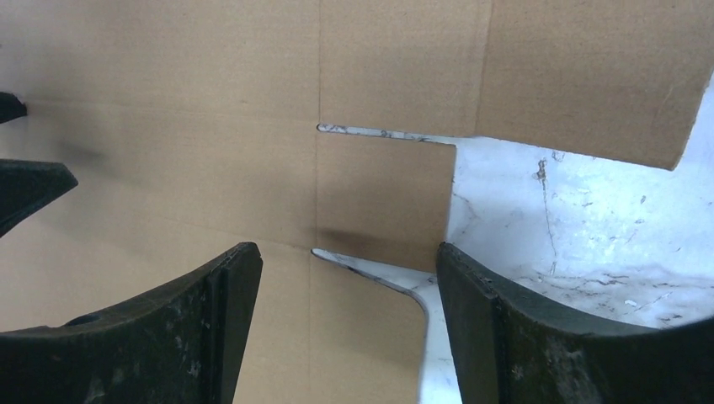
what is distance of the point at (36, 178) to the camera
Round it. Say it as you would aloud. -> Sixteen centimetres
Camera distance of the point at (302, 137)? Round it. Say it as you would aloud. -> Sixteen centimetres
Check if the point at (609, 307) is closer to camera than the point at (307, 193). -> Yes
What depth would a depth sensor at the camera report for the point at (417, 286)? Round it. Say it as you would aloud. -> Sixteen centimetres
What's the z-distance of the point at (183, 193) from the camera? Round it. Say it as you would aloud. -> Twenty centimetres
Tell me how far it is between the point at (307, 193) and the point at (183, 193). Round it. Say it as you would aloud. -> Eight centimetres
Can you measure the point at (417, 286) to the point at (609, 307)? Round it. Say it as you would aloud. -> Seven centimetres
